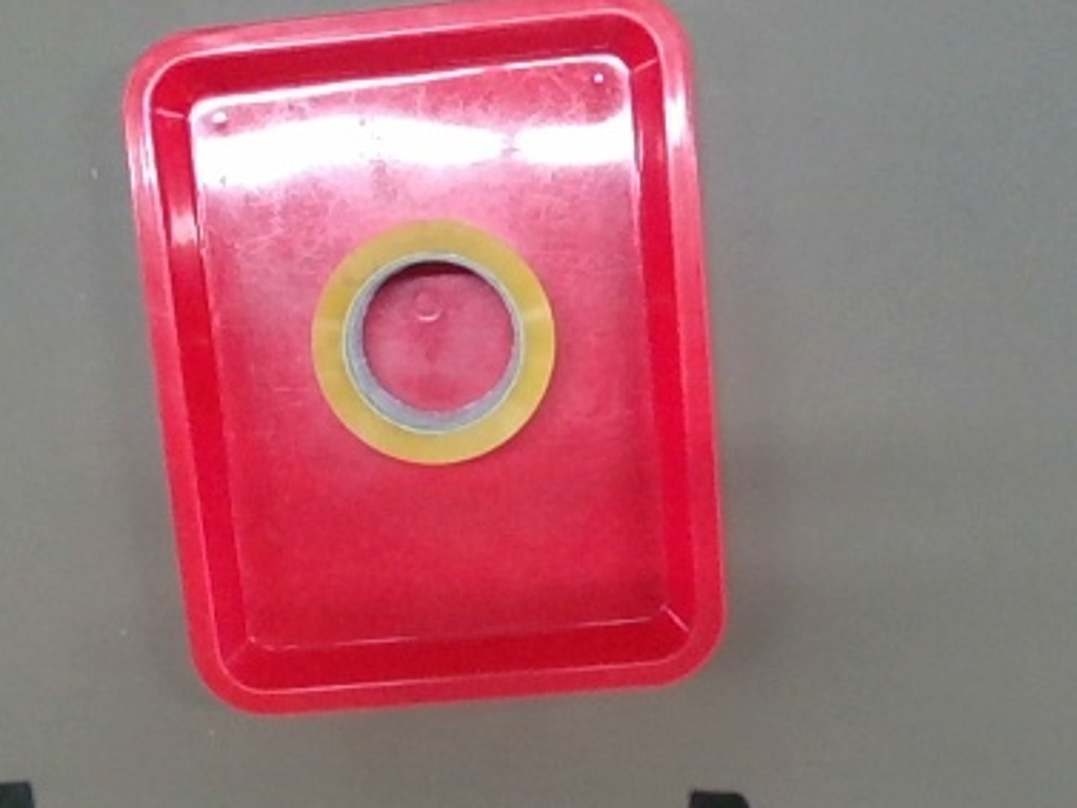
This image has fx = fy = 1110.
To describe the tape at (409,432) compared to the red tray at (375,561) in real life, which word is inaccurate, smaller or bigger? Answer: Bigger.
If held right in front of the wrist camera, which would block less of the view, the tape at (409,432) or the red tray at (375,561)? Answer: The tape.
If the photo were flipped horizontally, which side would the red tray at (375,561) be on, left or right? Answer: Right.
